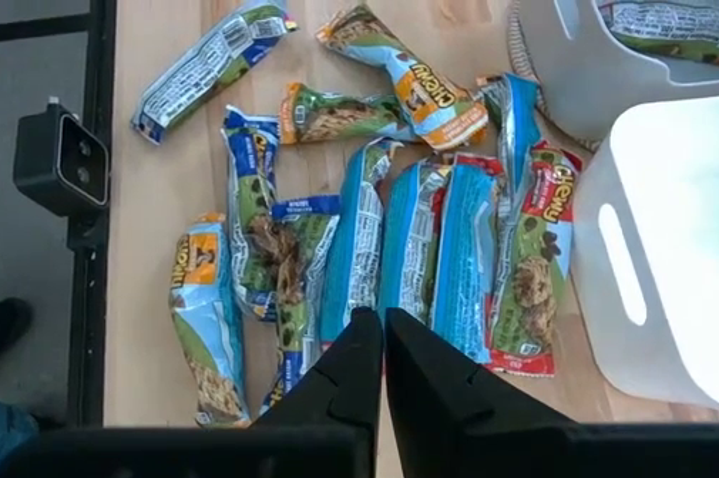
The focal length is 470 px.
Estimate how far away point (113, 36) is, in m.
0.336
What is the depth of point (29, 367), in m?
1.072
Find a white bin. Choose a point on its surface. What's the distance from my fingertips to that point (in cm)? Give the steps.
Where the fingertips would meet: pixel (392, 331), depth ≈ 10.9 cm
White bin: pixel (688, 201), depth ≈ 27.5 cm
Ahead = object depth - fingertip depth = 27.5 - 10.9 = 16.6 cm
Right of the fingertips ≈ 19.4 cm
Down from the fingertips ≈ -4.9 cm
Total distance = √(ahead² + right² + down²) = √(16.6² + 19.4² + (-4.9)²) = 26.0 cm
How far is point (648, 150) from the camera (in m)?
0.244
